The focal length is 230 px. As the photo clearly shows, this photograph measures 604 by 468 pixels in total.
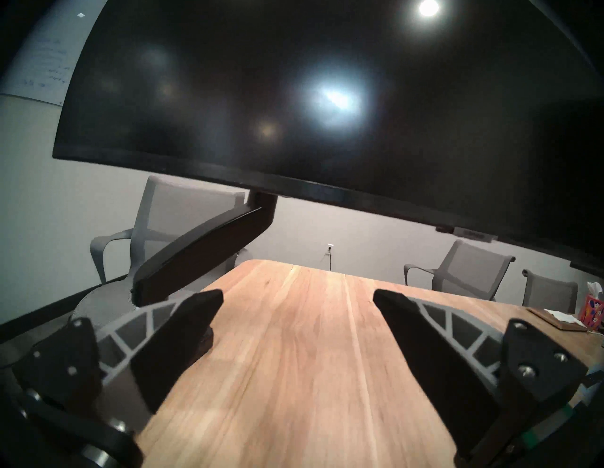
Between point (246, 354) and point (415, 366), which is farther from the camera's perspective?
point (246, 354)

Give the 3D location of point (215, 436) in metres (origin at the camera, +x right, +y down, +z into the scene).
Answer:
(-0.077, 0.183, 0.174)

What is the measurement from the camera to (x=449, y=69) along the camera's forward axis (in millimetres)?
167

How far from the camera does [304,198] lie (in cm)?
17.9

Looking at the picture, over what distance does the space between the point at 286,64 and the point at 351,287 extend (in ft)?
1.933

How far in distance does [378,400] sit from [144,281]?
12.36 inches

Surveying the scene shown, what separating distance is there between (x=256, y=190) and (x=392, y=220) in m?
2.471

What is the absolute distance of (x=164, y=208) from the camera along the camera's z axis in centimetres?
99.1

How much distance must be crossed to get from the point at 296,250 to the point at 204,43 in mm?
2436

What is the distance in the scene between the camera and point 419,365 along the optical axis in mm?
75

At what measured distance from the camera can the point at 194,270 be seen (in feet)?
0.924

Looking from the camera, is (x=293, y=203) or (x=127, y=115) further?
(x=293, y=203)

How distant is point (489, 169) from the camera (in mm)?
178

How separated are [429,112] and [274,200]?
0.228 metres

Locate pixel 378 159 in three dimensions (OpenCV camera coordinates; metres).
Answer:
(0.061, -0.058, 0.177)

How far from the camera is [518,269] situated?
6.239 feet

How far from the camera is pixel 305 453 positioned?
6.87 inches

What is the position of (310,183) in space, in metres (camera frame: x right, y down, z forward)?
(0.008, -0.038, 0.177)

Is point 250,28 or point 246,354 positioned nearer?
point 250,28

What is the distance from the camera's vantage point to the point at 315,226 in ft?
8.226

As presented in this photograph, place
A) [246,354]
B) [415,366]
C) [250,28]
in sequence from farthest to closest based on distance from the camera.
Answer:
[246,354]
[250,28]
[415,366]

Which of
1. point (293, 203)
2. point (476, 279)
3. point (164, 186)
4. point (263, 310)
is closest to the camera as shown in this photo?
point (263, 310)

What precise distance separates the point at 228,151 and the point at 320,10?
14.1 centimetres
